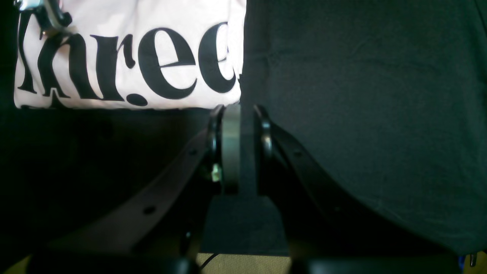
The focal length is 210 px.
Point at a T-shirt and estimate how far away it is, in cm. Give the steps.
Position in the image: (125, 22)
Endpoints: (16, 54), (242, 54)
Apparent size = 242 - 16 = 226 px
Actual size ≈ 20.6 cm
Depth = focal length × actual size / apparent size = 210 × 20.6 / 226 = 19.1 cm
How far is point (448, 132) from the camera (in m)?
0.232
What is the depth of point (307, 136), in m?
0.222
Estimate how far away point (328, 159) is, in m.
0.228
